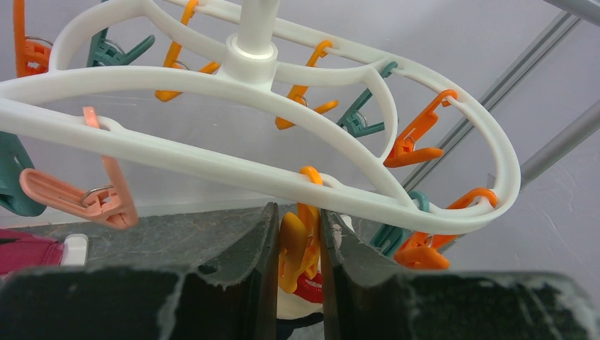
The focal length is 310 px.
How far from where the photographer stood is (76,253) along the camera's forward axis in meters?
0.46

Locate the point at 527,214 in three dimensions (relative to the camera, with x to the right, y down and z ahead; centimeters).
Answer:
(47.0, 9.2, 64.0)

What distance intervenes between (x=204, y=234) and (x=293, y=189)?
1.666ft

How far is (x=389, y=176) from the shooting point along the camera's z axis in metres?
0.13

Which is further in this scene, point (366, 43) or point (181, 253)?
point (181, 253)

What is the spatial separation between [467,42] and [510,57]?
14.6cm

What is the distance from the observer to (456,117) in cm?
73.0

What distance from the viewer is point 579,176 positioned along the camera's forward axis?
56.5cm

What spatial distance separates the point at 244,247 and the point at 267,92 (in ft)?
0.25

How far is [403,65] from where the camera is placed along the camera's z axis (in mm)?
203

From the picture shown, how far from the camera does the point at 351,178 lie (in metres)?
0.78

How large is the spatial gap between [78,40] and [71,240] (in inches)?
16.87

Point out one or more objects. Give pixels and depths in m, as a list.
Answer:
- orange clip (300, 244): 0.122 m

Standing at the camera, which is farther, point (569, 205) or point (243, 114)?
point (569, 205)

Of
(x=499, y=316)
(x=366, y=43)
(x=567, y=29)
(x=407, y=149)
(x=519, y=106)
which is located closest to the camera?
(x=499, y=316)

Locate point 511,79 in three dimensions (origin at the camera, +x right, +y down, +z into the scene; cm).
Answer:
(44.2, -19.5, 64.6)

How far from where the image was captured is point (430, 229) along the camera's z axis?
128 mm

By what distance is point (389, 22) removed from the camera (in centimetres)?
46.6
